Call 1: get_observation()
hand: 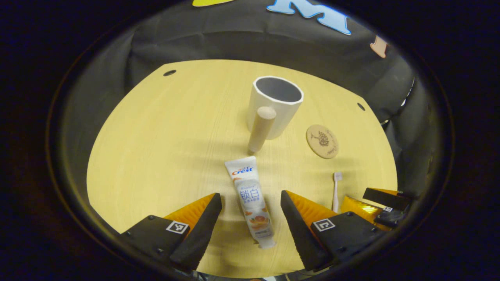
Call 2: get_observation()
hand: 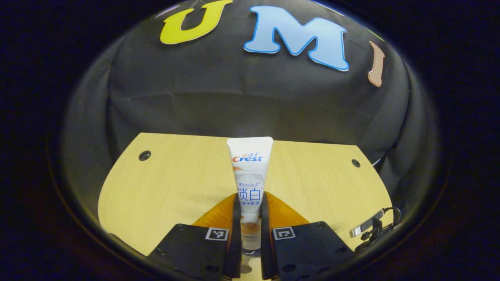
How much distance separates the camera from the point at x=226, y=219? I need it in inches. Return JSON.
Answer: {"estimate_in": 3.5}
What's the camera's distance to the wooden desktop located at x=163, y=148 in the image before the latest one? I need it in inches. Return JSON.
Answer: {"estimate_in": 7.1}
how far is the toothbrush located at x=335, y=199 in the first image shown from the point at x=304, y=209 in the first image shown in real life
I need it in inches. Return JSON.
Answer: {"estimate_in": 5.6}
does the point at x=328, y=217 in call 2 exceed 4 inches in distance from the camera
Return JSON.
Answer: {"estimate": true}
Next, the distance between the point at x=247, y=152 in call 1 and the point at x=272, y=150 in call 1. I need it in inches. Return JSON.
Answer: {"estimate_in": 1.8}
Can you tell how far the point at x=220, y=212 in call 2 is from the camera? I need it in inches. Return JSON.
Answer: {"estimate_in": 4.0}
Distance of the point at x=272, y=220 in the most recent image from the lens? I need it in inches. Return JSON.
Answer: {"estimate_in": 3.4}
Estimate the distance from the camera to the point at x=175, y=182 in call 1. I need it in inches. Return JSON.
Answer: {"estimate_in": 6.2}
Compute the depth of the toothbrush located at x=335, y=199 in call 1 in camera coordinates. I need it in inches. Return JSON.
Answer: {"estimate_in": 6.6}
